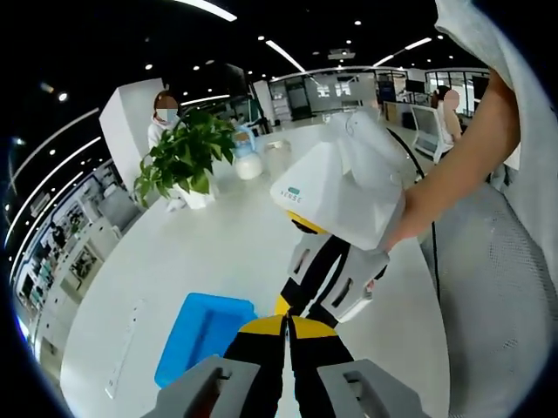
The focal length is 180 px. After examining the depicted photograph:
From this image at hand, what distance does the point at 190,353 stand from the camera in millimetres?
211

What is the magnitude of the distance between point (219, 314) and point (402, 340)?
11.16 inches

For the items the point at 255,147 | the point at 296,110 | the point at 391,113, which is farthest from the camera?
the point at 296,110

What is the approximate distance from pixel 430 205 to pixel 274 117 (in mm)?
6424

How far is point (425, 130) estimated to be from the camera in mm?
1229

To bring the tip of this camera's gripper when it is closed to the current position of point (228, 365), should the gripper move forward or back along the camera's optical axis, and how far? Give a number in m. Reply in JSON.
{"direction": "back", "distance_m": 0.066}

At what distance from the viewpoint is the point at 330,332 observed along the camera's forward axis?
8.5 cm

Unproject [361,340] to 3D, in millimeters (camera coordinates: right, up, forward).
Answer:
(93, -151, 194)

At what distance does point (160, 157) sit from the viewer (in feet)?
1.455

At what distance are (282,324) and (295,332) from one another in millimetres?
11

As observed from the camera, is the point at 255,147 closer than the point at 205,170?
No

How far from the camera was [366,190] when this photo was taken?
3.37 inches

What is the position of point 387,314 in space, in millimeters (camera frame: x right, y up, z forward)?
(136, -125, 210)

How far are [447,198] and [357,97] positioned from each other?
604.6 centimetres

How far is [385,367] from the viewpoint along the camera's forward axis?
6.09 inches

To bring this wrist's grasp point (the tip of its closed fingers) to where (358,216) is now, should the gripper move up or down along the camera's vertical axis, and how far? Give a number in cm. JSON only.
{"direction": "up", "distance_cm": 6.3}

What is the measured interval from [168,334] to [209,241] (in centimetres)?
25.8

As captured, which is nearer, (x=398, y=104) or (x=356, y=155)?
(x=356, y=155)

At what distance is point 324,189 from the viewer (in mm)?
88

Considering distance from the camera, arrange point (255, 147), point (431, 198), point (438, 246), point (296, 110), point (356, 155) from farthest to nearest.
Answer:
point (296, 110)
point (255, 147)
point (438, 246)
point (431, 198)
point (356, 155)

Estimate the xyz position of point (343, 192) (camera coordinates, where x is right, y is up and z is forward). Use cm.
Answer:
(2.6, 1.7, 8.7)

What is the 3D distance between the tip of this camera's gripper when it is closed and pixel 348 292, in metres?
0.046

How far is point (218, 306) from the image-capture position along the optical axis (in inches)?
10.19

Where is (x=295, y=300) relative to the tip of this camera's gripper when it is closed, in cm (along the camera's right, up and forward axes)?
(0.2, -1.5, 5.5)

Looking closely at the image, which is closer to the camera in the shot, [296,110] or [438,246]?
[438,246]

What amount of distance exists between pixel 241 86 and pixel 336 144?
82.70 inches

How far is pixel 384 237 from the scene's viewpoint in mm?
103
